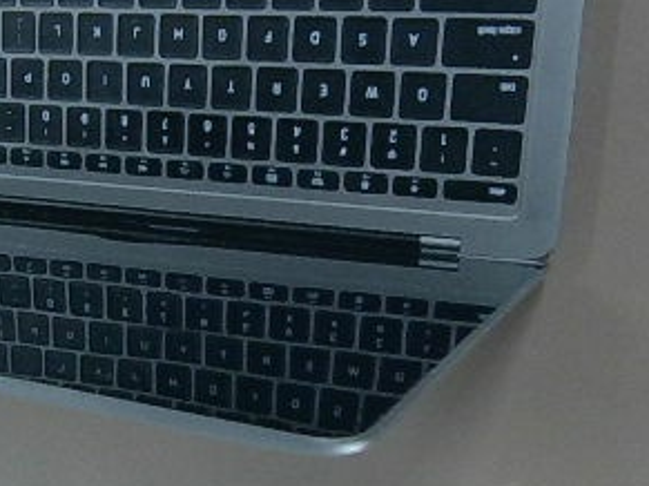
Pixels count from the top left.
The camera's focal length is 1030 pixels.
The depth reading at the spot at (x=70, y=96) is 16.8 inches.
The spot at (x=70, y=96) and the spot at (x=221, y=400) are 10.4 inches apart.
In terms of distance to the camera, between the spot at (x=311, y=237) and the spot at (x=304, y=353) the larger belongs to the spot at (x=311, y=237).
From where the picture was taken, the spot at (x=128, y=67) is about 16.4 inches away.
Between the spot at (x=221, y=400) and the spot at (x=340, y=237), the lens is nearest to the spot at (x=221, y=400).
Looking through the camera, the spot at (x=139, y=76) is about 16.3 inches away.
